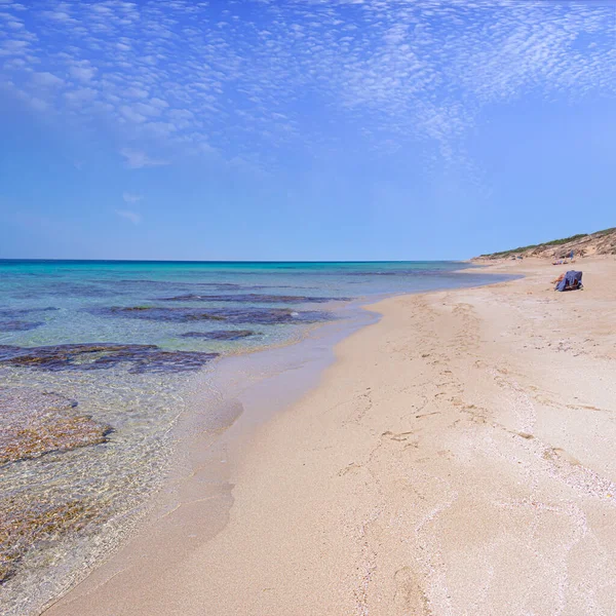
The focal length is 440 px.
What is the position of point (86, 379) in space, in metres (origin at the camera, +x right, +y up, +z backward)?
(-3.92, -1.27, -7.76)

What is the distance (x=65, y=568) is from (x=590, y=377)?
6.61m

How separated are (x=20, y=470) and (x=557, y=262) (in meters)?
47.2

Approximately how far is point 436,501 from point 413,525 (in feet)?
1.26

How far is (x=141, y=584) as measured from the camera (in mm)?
2840

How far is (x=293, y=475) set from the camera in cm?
420

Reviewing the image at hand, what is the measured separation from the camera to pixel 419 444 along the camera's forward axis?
15.1 ft

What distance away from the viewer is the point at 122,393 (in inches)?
274

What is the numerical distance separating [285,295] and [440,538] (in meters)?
24.1

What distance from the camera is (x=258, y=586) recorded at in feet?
8.94

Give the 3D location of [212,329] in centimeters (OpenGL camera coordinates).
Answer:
(-301, -66, -1373)

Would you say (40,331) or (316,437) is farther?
(40,331)

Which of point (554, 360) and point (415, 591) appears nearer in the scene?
point (415, 591)

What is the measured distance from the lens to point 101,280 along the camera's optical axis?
41219mm

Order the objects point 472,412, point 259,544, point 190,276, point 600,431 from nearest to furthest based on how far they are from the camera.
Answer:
point 259,544, point 600,431, point 472,412, point 190,276

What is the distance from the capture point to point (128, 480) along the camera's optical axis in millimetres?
4230

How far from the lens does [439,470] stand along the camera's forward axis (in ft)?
13.0

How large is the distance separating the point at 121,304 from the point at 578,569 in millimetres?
20679

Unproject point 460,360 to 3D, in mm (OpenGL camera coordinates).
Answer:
(2839, -984, -8148)

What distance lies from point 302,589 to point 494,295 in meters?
19.6

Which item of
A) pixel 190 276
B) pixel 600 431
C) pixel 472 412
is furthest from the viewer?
pixel 190 276

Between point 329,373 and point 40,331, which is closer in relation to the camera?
point 329,373

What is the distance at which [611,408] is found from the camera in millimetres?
5012
